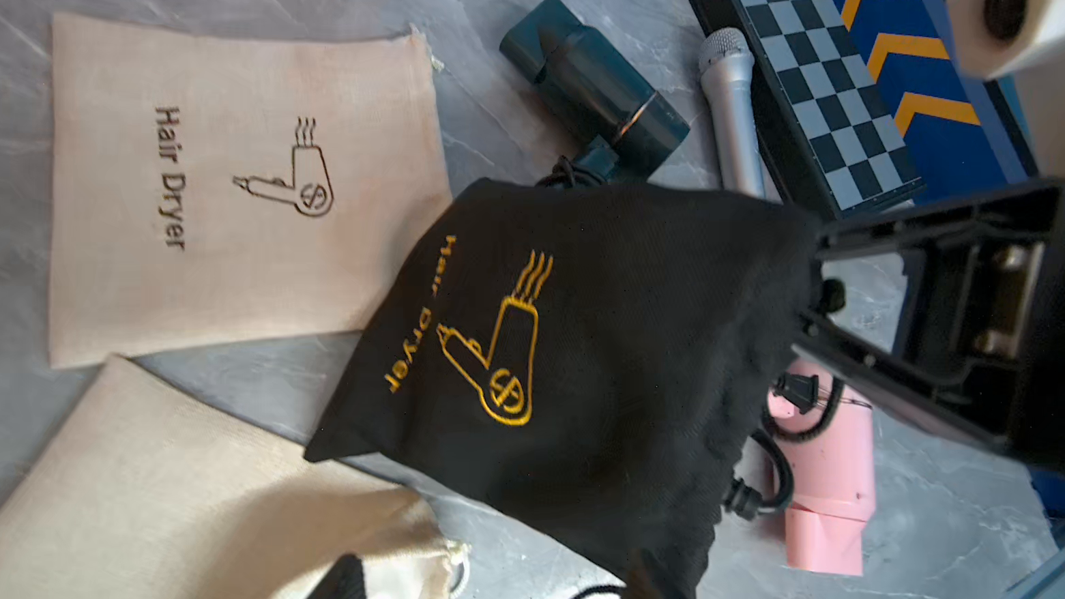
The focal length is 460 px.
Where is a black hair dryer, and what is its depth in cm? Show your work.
Position in the image: (628, 126)
Edge pixels: (516, 24), (656, 168)
Size in the image = sqrt((656 - 516)^2 + (168 - 24)^2) = 201 px
True size: about 15.4 cm
Depth = focal length * true size / size in the image = 460 * 15.4 / 201 = 35.2 cm
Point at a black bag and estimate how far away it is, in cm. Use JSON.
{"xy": [569, 359], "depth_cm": 18.1}
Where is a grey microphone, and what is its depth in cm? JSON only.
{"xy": [724, 52], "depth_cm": 43.1}
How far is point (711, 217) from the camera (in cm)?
15.1
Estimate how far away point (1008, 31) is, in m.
0.136
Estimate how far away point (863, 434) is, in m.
0.345
